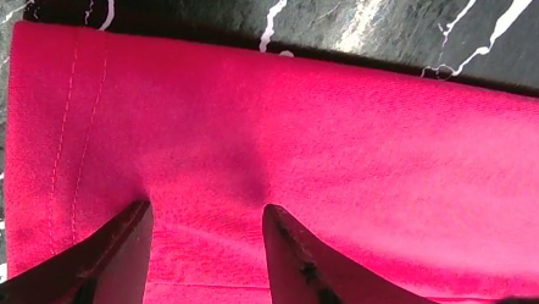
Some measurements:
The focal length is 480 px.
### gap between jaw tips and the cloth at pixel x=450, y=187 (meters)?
It measures 0.090 m.

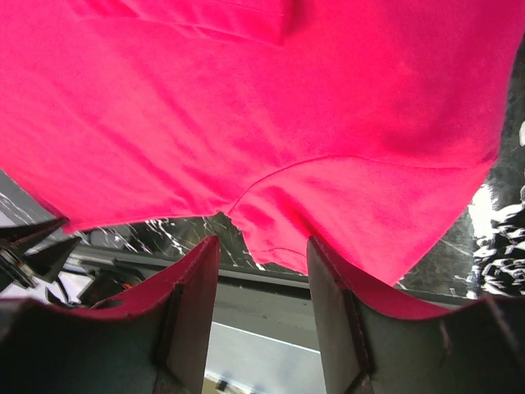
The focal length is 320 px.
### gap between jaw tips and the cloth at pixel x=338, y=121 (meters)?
It measures 0.083 m.

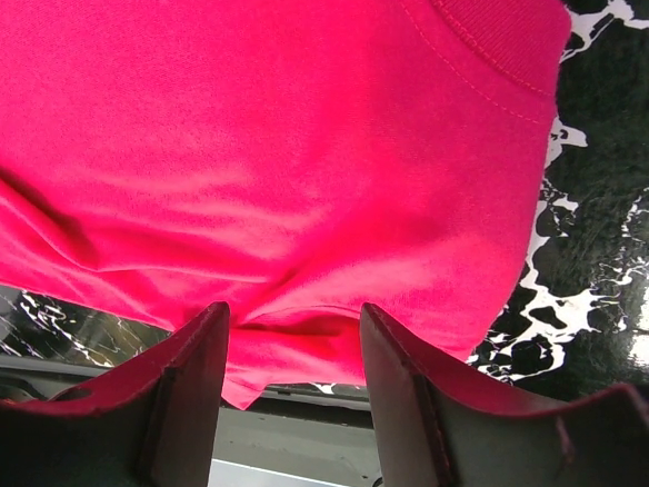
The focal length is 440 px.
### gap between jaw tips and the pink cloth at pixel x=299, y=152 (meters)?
It measures 0.062 m.

